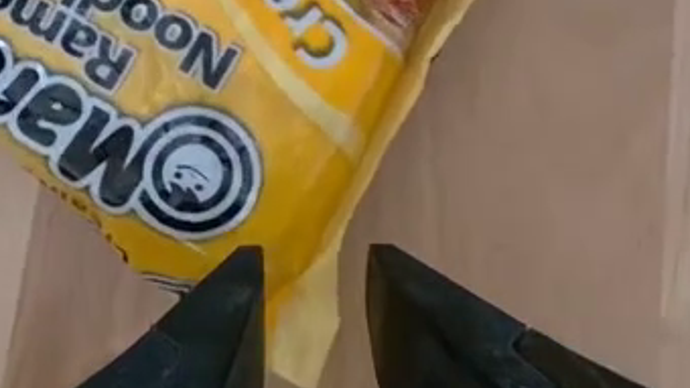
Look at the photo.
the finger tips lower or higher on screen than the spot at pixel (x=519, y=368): Higher.
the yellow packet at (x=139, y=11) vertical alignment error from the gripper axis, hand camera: 0.042 metres up.
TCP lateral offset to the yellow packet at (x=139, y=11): 0.032 metres to the left.
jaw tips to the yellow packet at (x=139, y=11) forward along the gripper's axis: 0.022 metres.
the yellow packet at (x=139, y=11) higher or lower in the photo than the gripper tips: Higher.
